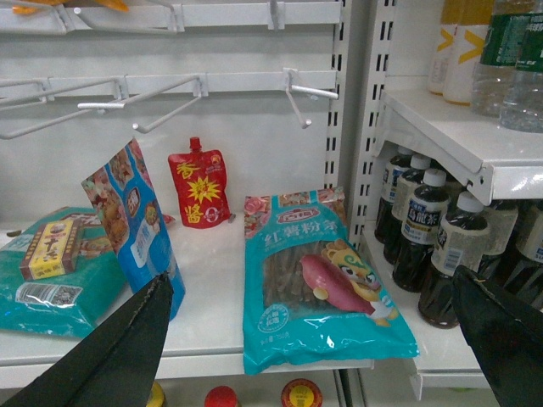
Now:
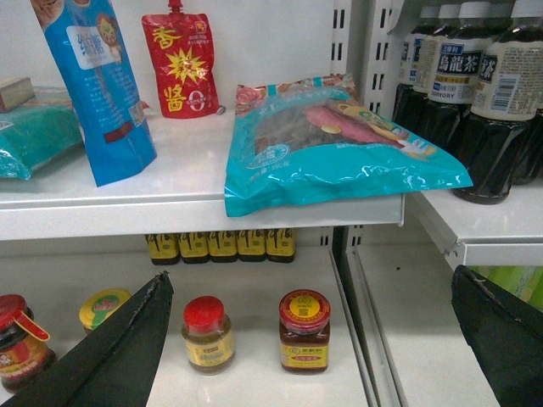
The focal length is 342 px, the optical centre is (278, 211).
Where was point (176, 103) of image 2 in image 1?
[195, 217]
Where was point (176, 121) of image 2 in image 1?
[195, 231]
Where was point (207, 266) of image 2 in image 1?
hidden
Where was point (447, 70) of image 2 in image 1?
[414, 220]
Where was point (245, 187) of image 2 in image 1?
[257, 352]
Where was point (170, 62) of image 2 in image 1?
[190, 187]
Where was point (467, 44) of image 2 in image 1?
[428, 205]
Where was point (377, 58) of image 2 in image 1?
[364, 173]
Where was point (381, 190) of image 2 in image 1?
[355, 356]
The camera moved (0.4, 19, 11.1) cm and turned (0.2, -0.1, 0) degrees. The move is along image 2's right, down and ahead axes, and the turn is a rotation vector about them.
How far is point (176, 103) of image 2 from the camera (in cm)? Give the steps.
In image 1: (195, 217)
Lens distortion: small
Corrected for the turn = (195, 217) rotated by (-0.2, 0.1, 0) degrees = (196, 218)
Parallax in y = 218 - 103 = 115 px
Pixels from centre = 218 - 211 = 7 px
Depth = (focal length × move down - pixels from centre × move ahead) / parallax = (342 × 19 - 7 × 11.1) / 115 = (6498 - 77.7) / 115 = 6420.3 / 115 = 55.8 cm
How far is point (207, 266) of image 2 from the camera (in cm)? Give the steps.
In image 1: hidden, so can't triangulate
Depth by eye ≈ 71.8 cm
